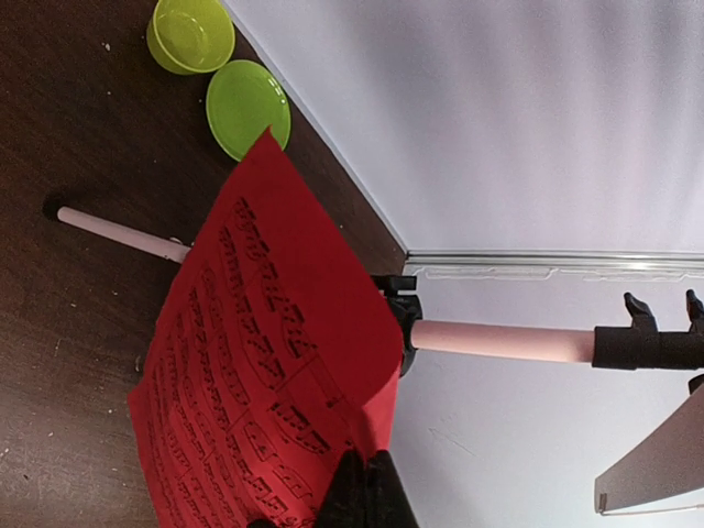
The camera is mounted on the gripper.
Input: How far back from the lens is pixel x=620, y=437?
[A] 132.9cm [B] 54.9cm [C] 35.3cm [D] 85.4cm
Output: [B]
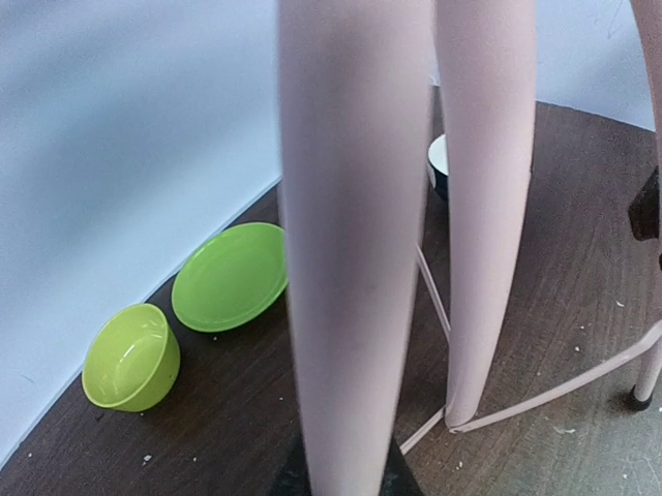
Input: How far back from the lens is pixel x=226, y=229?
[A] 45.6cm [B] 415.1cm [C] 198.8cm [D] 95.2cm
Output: [A]
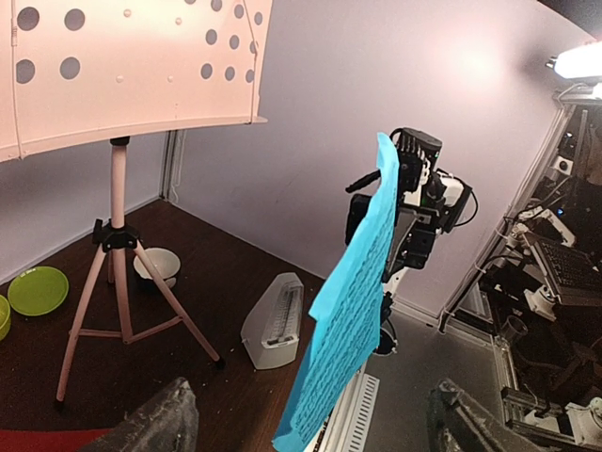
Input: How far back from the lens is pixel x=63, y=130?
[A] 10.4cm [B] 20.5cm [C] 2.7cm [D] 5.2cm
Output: [B]
